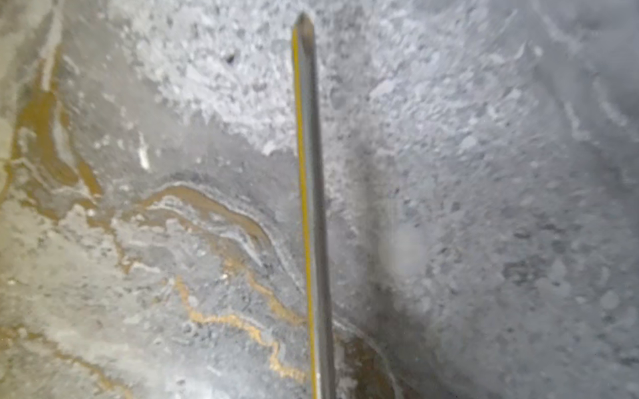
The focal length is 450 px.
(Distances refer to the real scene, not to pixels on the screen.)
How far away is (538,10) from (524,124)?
2.2 cm

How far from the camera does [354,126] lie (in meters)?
0.105

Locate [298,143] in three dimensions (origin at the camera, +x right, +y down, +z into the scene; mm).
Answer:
(-4, -10, 97)

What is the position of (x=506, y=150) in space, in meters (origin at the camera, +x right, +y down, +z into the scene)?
(0.041, -0.009, 0.099)

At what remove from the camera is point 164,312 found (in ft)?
0.357

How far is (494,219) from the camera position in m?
0.098

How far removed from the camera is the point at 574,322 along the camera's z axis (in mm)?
94

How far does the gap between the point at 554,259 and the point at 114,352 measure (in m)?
0.107

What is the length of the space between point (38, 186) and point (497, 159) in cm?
11.0

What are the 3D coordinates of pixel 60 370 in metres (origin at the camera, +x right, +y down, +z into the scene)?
(-0.066, 0.041, 0.112)

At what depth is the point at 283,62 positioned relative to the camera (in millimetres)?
109

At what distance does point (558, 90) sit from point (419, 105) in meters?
0.030

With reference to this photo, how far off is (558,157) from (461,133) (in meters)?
0.021

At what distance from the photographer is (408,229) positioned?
0.332ft

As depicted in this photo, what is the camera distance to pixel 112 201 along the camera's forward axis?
0.370 ft

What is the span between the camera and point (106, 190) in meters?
0.113

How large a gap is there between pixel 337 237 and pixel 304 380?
3.3 centimetres

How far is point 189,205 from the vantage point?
110 millimetres
